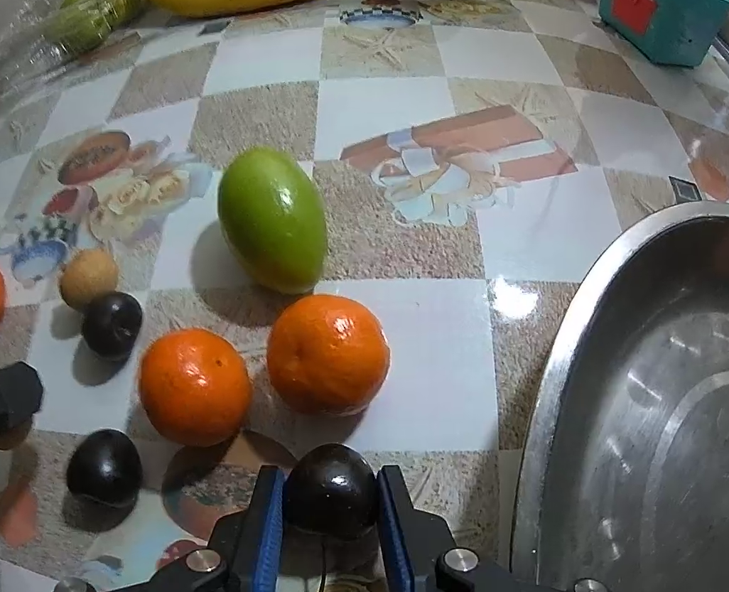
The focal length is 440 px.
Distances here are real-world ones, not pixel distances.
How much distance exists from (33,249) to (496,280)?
22.8cm

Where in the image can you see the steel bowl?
[711,448]

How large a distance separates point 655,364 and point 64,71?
0.449 meters

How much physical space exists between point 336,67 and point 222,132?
0.073 metres

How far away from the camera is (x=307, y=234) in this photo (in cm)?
14.2

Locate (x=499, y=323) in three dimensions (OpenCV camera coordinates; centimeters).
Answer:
(4.8, 0.9, 15.0)

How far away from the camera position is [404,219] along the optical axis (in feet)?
0.563

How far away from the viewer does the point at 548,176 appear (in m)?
0.178

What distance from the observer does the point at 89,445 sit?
0.118 meters

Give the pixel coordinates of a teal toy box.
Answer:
(661,0)

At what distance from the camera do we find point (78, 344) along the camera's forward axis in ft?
0.518

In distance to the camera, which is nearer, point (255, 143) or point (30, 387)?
point (30, 387)

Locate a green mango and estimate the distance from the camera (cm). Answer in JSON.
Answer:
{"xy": [272, 220], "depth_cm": 13.8}

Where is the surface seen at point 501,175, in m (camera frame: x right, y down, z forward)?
(0.060, -0.054, 0.179)

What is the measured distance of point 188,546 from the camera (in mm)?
120

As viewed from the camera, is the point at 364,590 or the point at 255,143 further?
the point at 255,143

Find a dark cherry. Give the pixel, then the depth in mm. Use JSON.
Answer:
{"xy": [329, 499], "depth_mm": 106}

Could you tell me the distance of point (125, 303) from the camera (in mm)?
146

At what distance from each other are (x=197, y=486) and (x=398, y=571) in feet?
0.282

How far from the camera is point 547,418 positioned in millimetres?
103
